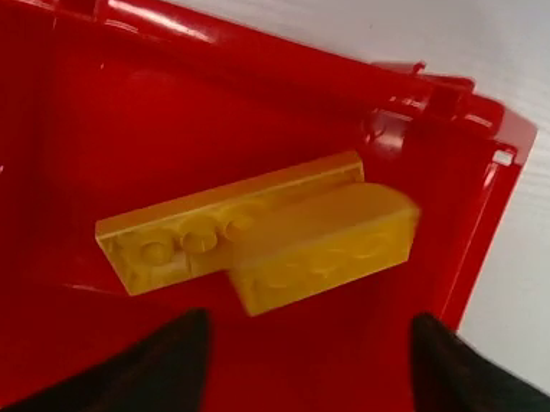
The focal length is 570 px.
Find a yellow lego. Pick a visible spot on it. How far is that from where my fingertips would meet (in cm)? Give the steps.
Where the fingertips would meet: at (306, 322), depth: about 14.9 cm
Yellow lego: at (321, 242), depth: about 17.4 cm
Forward = object depth - fingertip depth = 17.4 - 14.9 = 2.5 cm
Right of the fingertips: about 0.4 cm
Down from the fingertips: about -2.2 cm
Straight-line distance = sqrt(forward^2 + right^2 + down^2) = sqrt(2.5^2 + 0.4^2 + (-2.2)^2) = 3.4 cm
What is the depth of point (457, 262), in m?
0.196
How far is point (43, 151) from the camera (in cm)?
19.5
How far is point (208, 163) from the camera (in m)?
0.209
